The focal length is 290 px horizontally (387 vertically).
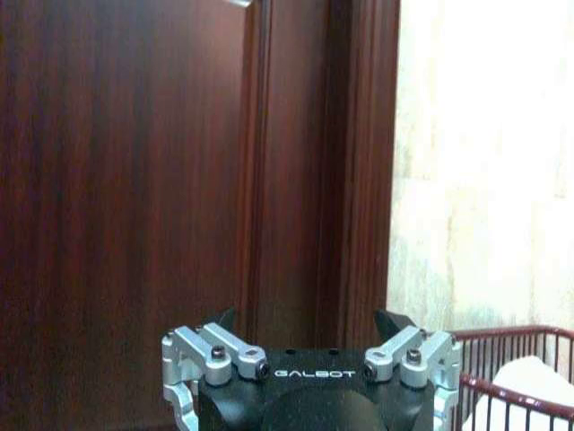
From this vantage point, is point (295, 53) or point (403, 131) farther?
point (295, 53)

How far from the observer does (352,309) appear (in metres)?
0.471

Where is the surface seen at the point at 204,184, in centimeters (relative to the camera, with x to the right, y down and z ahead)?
(-15.6, -4.7, 51.6)

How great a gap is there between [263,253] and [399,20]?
0.373m

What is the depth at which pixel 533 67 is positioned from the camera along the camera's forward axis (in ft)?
1.862

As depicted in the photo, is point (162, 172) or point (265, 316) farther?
point (265, 316)

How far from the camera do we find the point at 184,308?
20.26 inches

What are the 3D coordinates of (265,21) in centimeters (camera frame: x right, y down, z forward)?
(-5.1, -27.1, 53.4)

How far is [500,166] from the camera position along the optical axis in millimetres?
553

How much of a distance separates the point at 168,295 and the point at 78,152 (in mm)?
222

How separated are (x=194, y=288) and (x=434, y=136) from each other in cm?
46.7

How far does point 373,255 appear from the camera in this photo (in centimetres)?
46.9

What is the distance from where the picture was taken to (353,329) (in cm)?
46.9

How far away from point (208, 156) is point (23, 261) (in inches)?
11.92

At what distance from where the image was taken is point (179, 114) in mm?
501

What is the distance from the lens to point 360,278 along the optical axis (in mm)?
469

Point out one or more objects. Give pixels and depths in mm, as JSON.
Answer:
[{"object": "white towel", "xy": [528, 378], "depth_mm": 496}]
